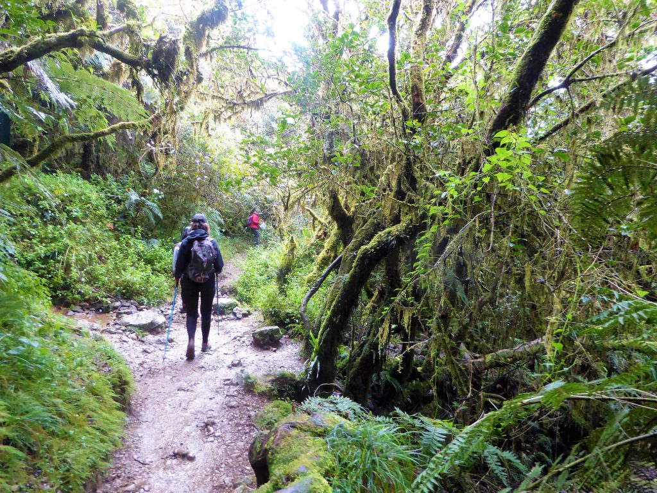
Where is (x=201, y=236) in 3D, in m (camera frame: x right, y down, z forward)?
(-2.15, -0.17, 5.46)

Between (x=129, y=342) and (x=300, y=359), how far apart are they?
3.12 m

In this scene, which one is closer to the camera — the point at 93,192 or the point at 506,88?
the point at 506,88

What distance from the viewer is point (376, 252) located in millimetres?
4262

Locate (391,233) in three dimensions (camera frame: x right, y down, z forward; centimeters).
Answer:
(82, -17, 420)

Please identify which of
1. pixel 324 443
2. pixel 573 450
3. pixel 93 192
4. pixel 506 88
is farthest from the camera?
pixel 93 192

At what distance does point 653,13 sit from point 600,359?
3241 millimetres

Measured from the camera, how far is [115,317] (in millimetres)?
6582

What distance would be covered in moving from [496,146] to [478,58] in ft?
4.24

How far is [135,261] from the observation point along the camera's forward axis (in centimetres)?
879

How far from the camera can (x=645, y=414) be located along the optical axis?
4.61 feet

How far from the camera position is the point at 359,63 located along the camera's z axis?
5.35m

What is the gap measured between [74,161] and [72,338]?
28.4 feet

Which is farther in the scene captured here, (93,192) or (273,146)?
(93,192)

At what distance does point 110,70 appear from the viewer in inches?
275

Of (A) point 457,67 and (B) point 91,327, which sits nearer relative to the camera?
(A) point 457,67

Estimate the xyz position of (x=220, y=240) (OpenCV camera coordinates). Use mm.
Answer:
(-5126, -289, 15281)

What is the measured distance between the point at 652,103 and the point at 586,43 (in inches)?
109

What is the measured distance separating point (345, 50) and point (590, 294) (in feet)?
17.5

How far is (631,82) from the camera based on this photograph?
150 centimetres

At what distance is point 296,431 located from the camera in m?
2.64

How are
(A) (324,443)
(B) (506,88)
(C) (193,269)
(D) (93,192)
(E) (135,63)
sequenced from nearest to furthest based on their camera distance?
1. (A) (324,443)
2. (B) (506,88)
3. (E) (135,63)
4. (C) (193,269)
5. (D) (93,192)

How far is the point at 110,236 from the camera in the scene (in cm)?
873
